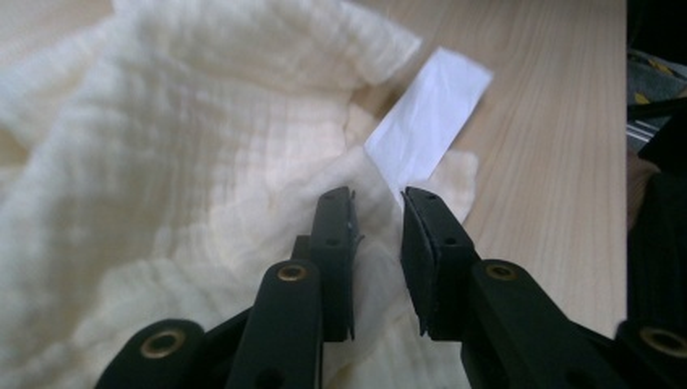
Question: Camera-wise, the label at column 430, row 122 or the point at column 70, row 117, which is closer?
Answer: The closer one is the point at column 70, row 117.

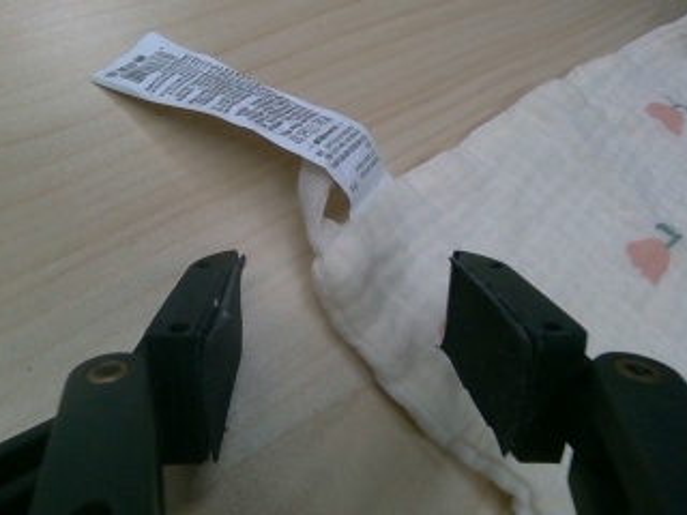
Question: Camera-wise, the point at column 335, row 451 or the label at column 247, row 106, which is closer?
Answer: The closer one is the point at column 335, row 451.

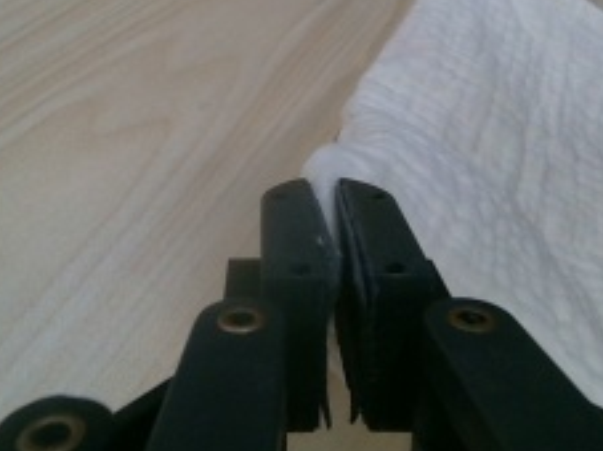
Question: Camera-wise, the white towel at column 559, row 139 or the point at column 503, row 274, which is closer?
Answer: The closer one is the point at column 503, row 274.

